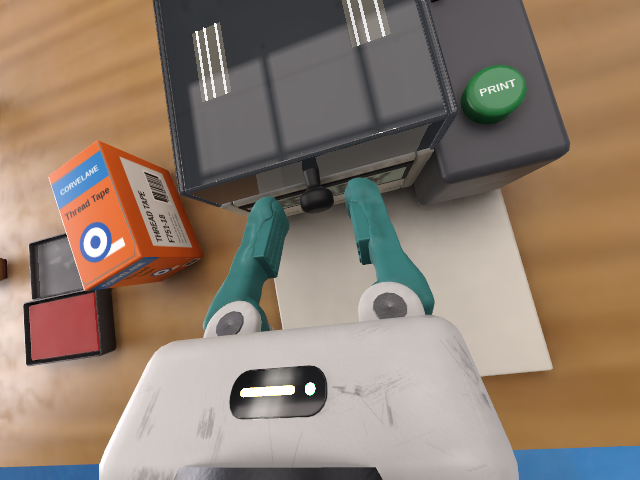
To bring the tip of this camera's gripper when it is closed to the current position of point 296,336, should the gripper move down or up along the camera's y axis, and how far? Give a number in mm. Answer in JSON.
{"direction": "down", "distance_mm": 39}

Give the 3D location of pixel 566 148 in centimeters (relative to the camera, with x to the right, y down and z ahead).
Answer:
(12.8, -4.7, 11.7)

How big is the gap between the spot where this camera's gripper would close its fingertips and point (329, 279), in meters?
0.097

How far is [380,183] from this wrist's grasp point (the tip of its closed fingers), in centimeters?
6.6

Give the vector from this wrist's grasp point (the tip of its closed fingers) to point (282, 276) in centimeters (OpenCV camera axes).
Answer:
(-3.3, 5.2, 8.9)

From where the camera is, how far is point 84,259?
0.590ft

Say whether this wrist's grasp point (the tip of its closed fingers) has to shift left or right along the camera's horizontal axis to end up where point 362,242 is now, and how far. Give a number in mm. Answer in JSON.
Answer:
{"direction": "right", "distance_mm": 19}

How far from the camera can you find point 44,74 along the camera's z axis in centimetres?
30.6

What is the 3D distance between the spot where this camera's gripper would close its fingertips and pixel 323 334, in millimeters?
83

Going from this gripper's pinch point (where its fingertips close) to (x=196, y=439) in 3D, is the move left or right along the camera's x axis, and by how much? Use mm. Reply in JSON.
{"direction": "left", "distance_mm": 19}

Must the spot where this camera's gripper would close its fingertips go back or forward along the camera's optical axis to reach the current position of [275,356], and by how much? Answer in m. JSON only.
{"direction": "back", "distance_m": 0.075}

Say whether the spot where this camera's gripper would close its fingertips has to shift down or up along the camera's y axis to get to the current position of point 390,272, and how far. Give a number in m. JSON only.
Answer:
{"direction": "down", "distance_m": 0.029}

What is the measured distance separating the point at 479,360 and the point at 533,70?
0.192 metres

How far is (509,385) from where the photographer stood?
17.7 centimetres

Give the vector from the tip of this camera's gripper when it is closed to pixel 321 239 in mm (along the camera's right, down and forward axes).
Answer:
(4, 18, 84)

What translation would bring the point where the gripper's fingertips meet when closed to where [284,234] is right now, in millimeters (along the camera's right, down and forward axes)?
(-16, 15, -2)

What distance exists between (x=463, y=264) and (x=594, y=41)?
0.680 ft

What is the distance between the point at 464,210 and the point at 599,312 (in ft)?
0.397

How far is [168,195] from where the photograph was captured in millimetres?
232

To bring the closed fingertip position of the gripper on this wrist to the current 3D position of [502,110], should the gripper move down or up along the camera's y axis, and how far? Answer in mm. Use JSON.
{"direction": "up", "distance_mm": 48}
